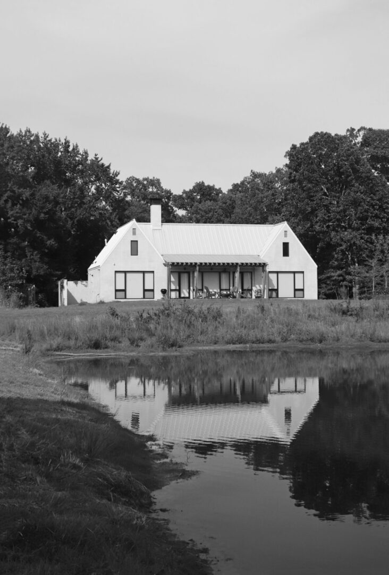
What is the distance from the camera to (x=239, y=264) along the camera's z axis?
51188mm

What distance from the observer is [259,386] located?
18.7 metres

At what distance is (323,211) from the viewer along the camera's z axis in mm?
57656

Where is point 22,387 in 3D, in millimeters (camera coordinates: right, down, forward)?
(-3327, 1929, 13164)

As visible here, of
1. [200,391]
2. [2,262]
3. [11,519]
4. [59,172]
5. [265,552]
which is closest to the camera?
[11,519]

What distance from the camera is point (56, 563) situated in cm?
525

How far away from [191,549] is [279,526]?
1.34 meters

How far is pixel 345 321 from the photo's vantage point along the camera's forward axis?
31672 mm

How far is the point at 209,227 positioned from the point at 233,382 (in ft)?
120

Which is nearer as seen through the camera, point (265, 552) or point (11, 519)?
point (11, 519)

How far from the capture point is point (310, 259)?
176 feet

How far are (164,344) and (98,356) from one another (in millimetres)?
3167

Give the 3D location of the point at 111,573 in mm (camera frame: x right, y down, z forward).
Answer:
(-645, 2228, 5305)

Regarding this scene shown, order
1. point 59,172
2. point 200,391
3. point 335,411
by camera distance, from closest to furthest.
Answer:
1. point 335,411
2. point 200,391
3. point 59,172

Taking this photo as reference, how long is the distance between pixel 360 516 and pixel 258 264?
4392cm

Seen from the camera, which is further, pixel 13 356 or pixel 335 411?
pixel 13 356

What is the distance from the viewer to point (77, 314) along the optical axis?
1407 inches

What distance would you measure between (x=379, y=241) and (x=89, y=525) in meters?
52.4

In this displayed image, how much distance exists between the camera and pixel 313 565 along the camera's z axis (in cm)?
651

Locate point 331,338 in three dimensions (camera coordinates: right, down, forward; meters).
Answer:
(6.06, 2.25, 30.11)

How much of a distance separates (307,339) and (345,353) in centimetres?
337

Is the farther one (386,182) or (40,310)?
(386,182)

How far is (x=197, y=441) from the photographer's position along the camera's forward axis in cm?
1204
